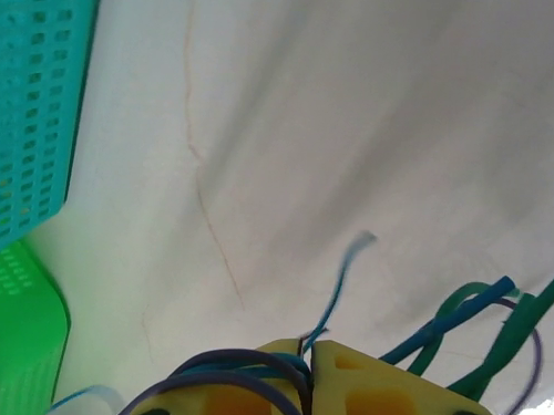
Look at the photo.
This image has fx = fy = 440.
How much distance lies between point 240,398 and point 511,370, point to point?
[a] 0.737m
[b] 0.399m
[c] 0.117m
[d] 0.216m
[c]
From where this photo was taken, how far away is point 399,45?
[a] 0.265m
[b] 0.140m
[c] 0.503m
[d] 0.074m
[b]
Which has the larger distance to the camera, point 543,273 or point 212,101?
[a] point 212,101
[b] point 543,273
[a]
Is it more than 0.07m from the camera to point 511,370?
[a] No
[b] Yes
[b]
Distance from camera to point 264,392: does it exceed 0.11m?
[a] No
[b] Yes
[a]
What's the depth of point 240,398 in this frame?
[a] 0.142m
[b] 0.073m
[b]
